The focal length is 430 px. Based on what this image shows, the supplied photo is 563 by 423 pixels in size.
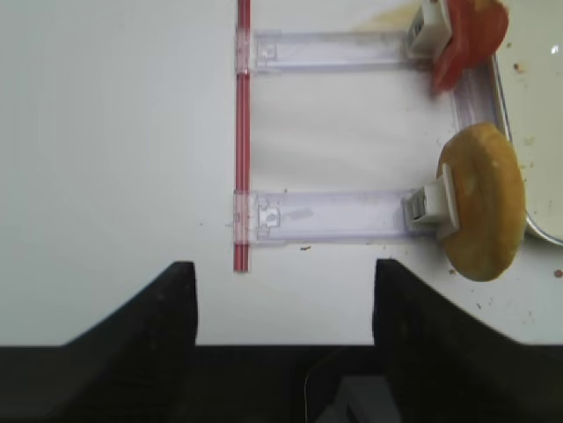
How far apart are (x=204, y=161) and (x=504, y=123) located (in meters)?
0.217

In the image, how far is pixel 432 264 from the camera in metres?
0.295

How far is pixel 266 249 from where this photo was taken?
0.299m

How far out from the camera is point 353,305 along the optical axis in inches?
11.34

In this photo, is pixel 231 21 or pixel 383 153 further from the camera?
pixel 231 21

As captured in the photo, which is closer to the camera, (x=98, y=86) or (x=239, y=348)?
(x=239, y=348)

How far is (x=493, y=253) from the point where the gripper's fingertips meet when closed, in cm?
14.4

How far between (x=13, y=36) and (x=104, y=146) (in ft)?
0.424

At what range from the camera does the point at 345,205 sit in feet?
1.005

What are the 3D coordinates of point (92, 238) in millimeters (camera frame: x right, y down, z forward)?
(-133, 33, 303)

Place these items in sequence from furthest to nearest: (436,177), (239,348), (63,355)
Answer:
(436,177) > (239,348) > (63,355)

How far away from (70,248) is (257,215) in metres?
0.131

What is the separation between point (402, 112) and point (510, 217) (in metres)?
0.139

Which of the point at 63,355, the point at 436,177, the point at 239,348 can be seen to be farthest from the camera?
the point at 436,177

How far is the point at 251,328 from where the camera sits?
0.936 feet

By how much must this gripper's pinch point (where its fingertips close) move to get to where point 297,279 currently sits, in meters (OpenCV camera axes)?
(0.009, 0.032, 0.172)

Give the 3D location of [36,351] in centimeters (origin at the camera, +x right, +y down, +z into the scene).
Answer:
(-16.1, 10.4, 28.4)

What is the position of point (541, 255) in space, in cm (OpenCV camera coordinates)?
(17.6, 4.3, 29.5)

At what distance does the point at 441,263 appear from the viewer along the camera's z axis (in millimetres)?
295

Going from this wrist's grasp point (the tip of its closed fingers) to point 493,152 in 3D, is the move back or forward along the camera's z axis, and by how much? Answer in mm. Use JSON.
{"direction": "forward", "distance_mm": 98}

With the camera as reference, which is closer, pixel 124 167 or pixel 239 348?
pixel 239 348

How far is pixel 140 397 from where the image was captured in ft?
0.249

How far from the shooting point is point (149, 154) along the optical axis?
1.050ft

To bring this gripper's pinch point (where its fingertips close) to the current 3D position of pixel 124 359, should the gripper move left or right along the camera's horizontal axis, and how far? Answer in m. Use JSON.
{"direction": "left", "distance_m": 0.027}

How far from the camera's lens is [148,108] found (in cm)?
33.1

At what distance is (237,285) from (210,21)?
213mm

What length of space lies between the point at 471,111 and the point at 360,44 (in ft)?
0.328
